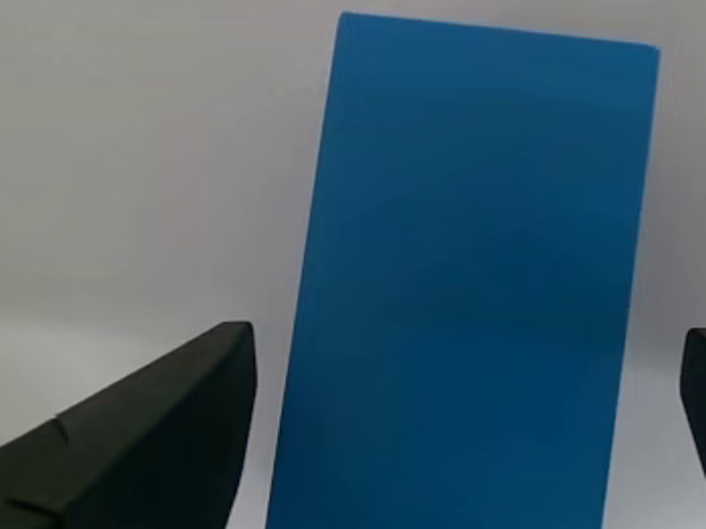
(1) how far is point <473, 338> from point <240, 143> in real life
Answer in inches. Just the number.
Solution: 3.0
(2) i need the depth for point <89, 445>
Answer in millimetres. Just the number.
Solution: 71
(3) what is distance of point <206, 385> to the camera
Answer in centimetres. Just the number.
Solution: 8.7
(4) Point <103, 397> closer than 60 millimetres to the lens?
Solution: No
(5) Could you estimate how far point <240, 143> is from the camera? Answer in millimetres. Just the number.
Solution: 155
